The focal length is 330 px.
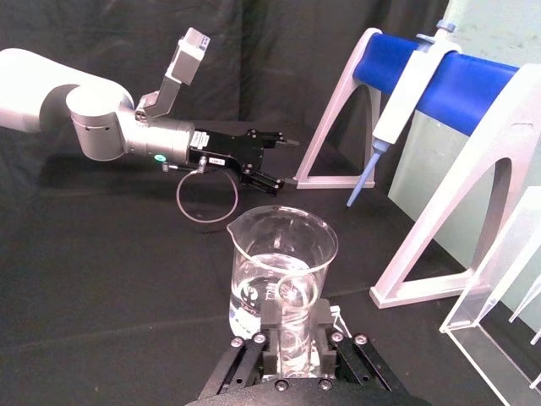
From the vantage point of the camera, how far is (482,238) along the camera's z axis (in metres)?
0.40

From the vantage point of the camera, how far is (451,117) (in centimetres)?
34.7

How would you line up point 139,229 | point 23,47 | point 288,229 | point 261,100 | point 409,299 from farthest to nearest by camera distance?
point 261,100
point 23,47
point 139,229
point 409,299
point 288,229

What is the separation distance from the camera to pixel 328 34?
82.0 cm

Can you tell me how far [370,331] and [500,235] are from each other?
0.17 metres

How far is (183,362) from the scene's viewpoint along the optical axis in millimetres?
311

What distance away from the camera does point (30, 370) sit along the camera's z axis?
287 millimetres

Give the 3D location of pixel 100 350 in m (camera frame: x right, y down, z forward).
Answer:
(-0.159, 0.138, 0.310)

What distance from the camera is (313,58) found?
0.85 metres

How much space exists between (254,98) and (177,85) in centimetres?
54.8

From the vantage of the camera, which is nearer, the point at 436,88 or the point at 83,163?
the point at 436,88

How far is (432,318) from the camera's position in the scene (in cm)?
39.3

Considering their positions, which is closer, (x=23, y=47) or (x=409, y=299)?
(x=409, y=299)

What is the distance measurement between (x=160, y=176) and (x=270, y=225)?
1.086 ft

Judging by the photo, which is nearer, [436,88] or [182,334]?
[182,334]

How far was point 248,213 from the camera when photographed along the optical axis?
314mm

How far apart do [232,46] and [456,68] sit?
22.00 inches

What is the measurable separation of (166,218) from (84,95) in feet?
0.63

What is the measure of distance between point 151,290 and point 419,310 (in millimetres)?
317

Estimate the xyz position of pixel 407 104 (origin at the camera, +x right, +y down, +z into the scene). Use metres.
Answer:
(0.158, -0.114, 0.382)

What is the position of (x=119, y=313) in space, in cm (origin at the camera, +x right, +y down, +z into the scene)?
(-15.7, 11.5, 34.6)

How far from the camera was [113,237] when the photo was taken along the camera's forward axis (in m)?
0.44

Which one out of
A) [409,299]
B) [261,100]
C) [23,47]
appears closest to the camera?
[409,299]
